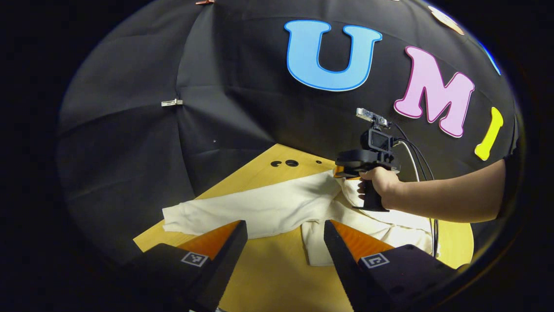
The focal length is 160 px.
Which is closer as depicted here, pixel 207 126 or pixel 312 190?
pixel 312 190

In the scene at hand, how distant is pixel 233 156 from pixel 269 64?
1.739 feet

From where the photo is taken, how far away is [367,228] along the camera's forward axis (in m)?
0.334

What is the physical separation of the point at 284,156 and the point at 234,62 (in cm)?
53.3

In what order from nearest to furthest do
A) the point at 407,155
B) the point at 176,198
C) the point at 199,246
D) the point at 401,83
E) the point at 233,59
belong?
the point at 199,246, the point at 401,83, the point at 407,155, the point at 233,59, the point at 176,198

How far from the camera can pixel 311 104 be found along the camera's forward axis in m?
0.547

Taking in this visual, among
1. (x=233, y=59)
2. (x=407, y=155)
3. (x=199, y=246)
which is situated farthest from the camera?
(x=233, y=59)

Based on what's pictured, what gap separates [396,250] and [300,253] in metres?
0.286

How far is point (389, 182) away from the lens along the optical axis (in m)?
0.224

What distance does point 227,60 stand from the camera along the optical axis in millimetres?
551

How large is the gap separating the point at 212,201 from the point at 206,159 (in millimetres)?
393

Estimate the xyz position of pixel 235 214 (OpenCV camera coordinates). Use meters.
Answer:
(-0.111, 0.176, 0.379)

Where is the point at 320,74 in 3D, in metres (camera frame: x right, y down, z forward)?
(0.143, -0.315, 0.453)

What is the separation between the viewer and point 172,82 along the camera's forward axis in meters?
0.517

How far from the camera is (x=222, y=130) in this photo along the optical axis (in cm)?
72.6

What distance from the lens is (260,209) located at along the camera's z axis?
407 mm

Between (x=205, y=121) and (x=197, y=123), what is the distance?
4.1cm

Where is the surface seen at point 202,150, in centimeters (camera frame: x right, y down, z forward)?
(-37.2, -2.9, 72.4)

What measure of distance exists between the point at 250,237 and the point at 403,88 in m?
0.666

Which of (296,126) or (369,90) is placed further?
(296,126)

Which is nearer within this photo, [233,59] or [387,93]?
[387,93]

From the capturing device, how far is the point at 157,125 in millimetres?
528

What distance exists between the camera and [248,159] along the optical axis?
2.687 ft
